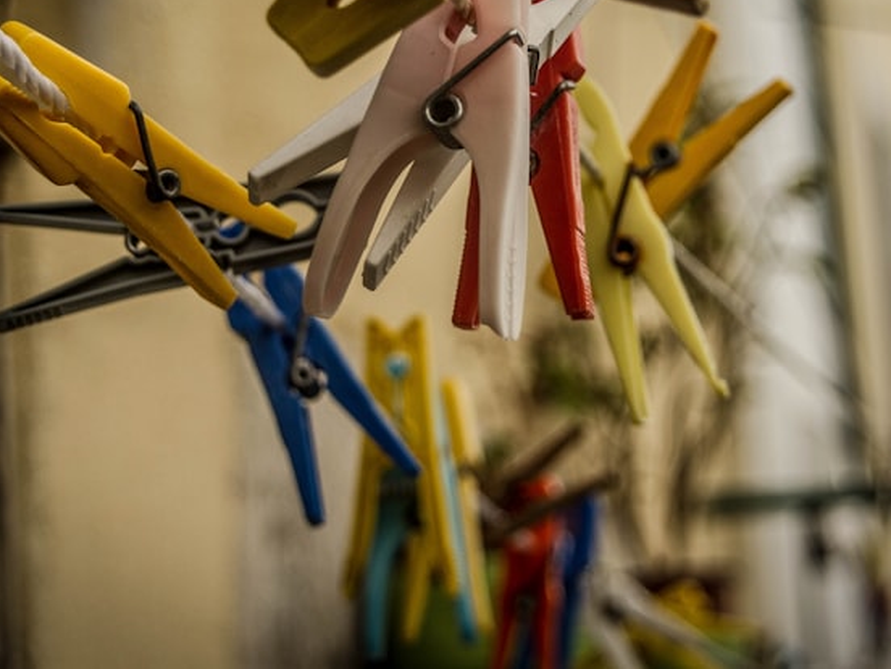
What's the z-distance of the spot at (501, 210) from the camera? Around 481 mm
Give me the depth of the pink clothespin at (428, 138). Around 495 mm
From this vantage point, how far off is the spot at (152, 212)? Around 505 mm
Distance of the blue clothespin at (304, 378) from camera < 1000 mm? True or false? True
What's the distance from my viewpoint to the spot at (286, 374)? Around 571 mm
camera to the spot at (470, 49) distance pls Around 499 mm
